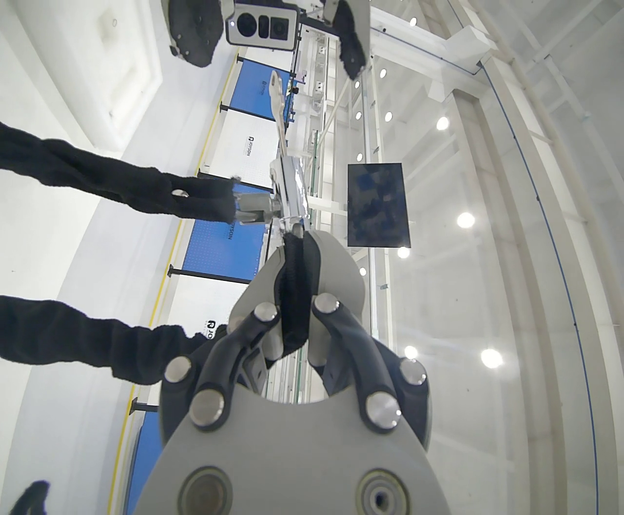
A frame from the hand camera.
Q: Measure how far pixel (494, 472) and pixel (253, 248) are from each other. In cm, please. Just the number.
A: 417.2
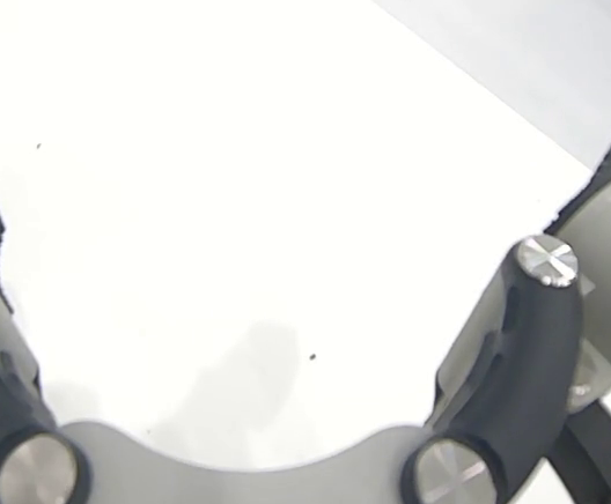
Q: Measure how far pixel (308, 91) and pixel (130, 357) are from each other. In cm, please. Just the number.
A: 18.9
